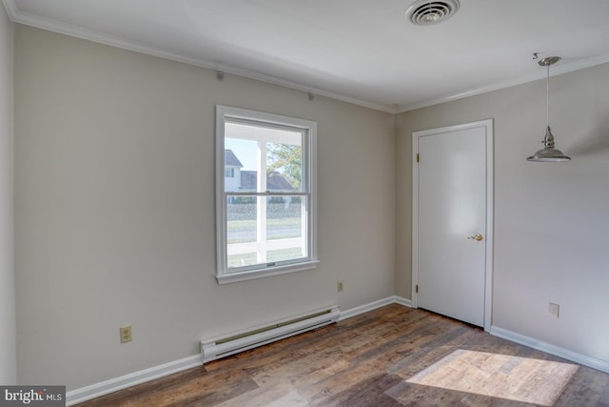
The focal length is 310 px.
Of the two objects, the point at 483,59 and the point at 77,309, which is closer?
the point at 77,309

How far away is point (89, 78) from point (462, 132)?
3.38m

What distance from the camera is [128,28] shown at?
1998 millimetres

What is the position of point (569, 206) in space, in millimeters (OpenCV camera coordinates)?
(2245, 24, 2605)

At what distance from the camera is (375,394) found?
213 centimetres

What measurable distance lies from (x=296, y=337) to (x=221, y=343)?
0.74m

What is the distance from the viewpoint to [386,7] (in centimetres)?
178

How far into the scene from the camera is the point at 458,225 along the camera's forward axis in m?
3.38

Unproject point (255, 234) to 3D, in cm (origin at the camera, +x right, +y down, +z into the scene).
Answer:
(-45, 28, 284)

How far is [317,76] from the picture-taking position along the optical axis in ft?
9.39

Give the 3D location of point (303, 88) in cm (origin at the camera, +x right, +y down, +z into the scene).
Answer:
(-1, -115, 307)

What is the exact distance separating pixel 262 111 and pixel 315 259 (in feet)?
5.13

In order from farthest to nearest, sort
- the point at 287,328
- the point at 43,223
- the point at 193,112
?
the point at 287,328, the point at 193,112, the point at 43,223

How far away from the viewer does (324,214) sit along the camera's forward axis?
3.28 meters

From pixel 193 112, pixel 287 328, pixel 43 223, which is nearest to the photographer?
pixel 43 223

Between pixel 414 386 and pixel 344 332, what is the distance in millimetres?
979

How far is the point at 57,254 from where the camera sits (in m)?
1.97

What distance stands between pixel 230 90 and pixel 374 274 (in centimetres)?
265

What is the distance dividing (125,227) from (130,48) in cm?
127

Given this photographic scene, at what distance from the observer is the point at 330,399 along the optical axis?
2.07 m

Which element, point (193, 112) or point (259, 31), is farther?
point (193, 112)

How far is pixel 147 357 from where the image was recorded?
7.50 feet

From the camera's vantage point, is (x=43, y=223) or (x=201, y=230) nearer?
(x=43, y=223)
